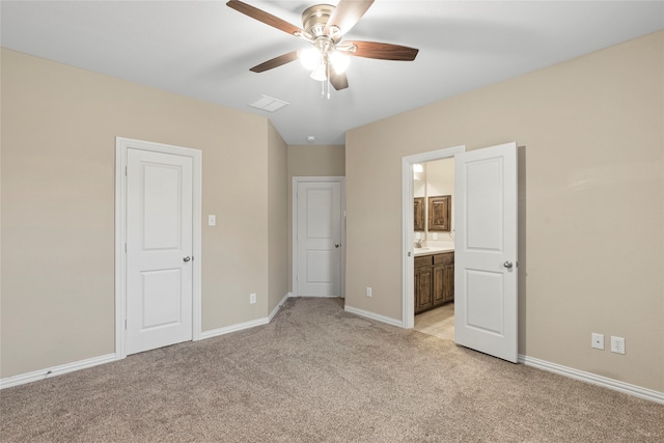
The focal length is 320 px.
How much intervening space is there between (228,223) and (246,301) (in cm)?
96

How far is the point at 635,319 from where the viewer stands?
230 centimetres

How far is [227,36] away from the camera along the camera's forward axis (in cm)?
226

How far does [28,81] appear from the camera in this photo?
8.21 feet

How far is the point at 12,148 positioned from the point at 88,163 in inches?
18.5

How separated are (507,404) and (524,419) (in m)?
0.17

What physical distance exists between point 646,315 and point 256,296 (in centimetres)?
357

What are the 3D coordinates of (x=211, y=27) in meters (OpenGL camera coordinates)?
(-0.82, 1.32, -2.15)

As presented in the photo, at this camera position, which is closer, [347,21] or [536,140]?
[347,21]

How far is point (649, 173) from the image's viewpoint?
2244 mm

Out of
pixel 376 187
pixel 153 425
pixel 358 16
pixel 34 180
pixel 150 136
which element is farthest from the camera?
pixel 376 187

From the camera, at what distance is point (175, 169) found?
3291 mm

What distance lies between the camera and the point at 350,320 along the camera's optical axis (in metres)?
4.07

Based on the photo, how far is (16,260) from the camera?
2.44 meters

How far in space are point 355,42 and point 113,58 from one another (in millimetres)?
2048

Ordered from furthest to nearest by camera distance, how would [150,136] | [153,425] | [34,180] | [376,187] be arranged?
[376,187]
[150,136]
[34,180]
[153,425]

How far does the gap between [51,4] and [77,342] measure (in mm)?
2522

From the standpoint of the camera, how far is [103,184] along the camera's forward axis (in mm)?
2846

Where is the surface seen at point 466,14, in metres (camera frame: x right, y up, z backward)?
(0.85, 1.32, -2.01)

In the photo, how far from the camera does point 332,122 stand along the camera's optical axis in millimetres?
4172

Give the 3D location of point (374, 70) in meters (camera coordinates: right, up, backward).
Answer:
(0.36, 1.30, -2.73)

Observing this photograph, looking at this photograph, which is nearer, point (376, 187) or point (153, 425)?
point (153, 425)
